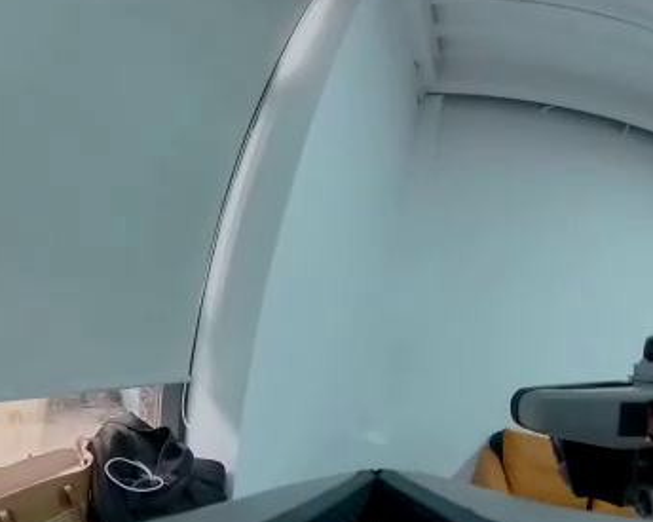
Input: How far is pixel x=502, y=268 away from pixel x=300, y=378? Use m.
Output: 1.23
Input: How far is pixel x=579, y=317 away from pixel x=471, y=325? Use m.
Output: 0.63
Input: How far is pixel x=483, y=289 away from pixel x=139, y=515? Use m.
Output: 1.67
